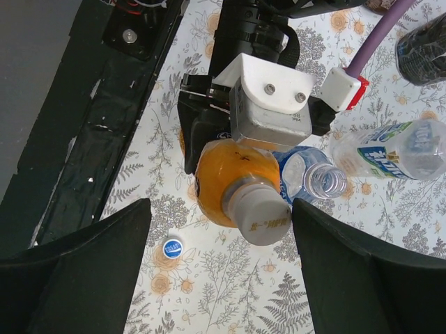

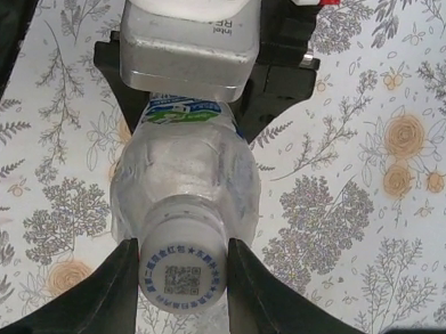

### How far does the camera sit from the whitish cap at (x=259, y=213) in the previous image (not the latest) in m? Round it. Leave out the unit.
0.14

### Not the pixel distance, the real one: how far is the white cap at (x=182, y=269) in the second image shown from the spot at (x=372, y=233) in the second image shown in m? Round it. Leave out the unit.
0.34

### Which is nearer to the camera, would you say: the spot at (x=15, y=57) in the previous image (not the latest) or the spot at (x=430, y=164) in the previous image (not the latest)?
spot at (x=430, y=164) in the previous image (not the latest)

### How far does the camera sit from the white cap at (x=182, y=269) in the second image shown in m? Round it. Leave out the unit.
0.13

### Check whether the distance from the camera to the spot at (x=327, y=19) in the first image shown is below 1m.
Yes

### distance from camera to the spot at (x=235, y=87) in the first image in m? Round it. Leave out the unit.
0.16

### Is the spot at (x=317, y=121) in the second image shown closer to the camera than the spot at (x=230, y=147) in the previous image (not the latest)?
No

